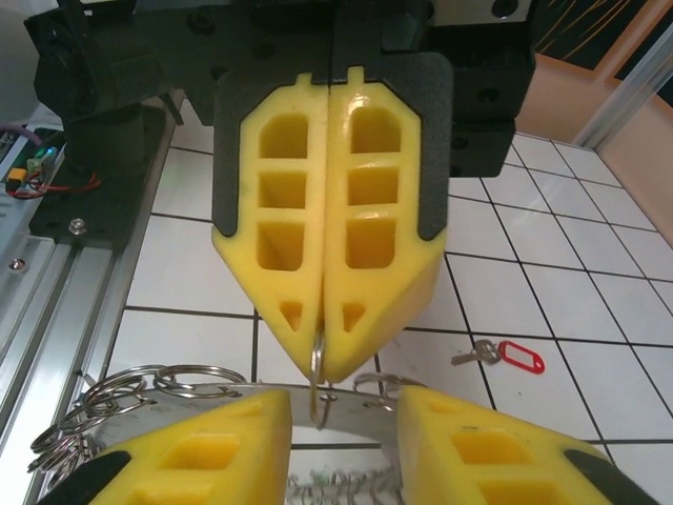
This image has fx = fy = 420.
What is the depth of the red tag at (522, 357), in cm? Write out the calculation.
Real size ≈ 4.9 cm
Endpoints: (498, 347), (545, 368)
Apparent size = √((545 - 498)² + (368 - 347)²) = 51 px
Distance = focal length × real size / apparent size = 420 × 4.9 / 51 = 40.4 cm
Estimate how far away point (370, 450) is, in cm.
29.3
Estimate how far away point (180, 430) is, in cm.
7.1
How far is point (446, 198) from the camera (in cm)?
8.5
